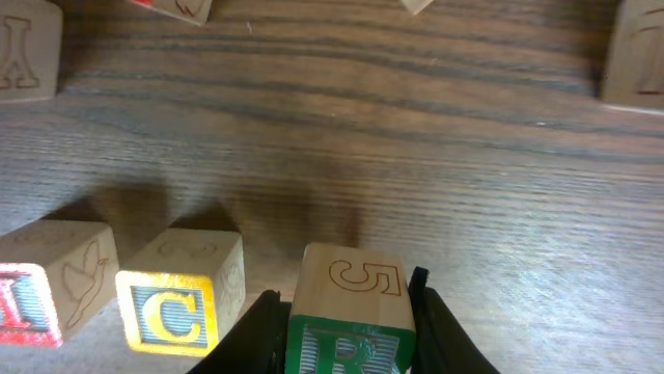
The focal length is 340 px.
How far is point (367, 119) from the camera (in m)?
0.110
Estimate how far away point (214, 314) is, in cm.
10.1
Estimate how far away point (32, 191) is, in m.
0.124
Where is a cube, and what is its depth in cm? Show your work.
Pixel: (351, 323)
Edge pixels: (291, 307), (412, 315)
Span in the image = √((412 - 291)² + (315 - 307)²) = 121 px
Physical span ≈ 2.8 cm
Depth = focal length · physical span / span in the image = 340 · 2.8 / 121 = 7.9 cm
